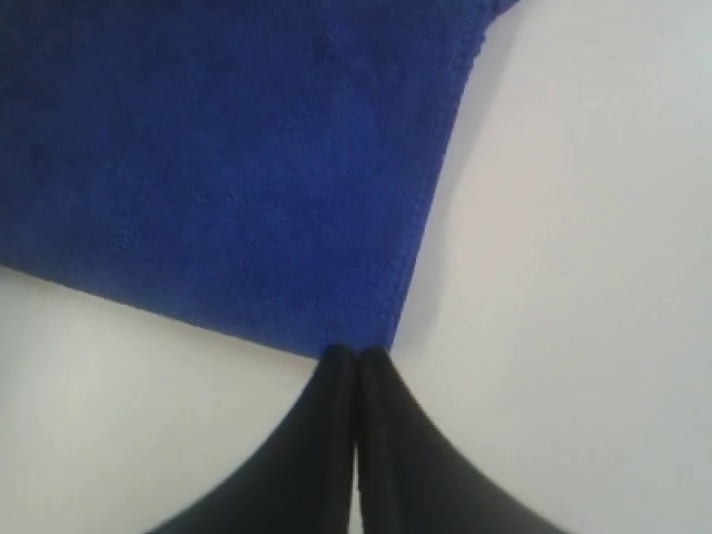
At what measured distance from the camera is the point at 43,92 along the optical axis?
0.697ft

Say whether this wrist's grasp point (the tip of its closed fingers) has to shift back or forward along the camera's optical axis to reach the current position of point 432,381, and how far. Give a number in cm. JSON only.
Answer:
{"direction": "forward", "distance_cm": 8.4}

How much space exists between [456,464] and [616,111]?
0.166m

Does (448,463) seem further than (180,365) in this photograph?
No

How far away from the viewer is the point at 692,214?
194 millimetres

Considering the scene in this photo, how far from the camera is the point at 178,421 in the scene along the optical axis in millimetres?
215

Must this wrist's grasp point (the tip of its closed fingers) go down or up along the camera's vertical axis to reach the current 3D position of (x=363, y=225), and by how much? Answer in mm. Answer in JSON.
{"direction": "up", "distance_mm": 38}

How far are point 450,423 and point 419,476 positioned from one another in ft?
0.458

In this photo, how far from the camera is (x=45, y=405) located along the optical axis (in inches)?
8.71

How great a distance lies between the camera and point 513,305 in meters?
0.201

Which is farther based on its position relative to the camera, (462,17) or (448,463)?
(462,17)

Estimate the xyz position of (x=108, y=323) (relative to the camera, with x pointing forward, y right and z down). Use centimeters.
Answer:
(21.9, -9.8, 3.2)

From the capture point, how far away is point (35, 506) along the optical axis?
0.726ft

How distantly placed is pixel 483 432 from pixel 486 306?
0.150ft

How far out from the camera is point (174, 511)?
0.215m

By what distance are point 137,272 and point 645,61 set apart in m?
0.200

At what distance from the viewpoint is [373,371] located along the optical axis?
0.102 m

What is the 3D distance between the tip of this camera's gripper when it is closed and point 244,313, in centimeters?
9.2

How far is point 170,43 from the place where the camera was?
207mm

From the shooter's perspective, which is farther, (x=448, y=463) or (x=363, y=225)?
(x=363, y=225)

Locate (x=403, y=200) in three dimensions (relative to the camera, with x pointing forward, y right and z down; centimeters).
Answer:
(19.7, 1.7, -1.5)

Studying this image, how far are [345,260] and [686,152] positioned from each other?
0.126 meters

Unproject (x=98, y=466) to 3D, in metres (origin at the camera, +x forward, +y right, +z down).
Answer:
(0.219, -0.101, 0.088)

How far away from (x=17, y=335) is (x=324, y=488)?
20.5 centimetres

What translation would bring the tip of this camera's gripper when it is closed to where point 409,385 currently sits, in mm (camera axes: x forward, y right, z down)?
(85, 21, 21)
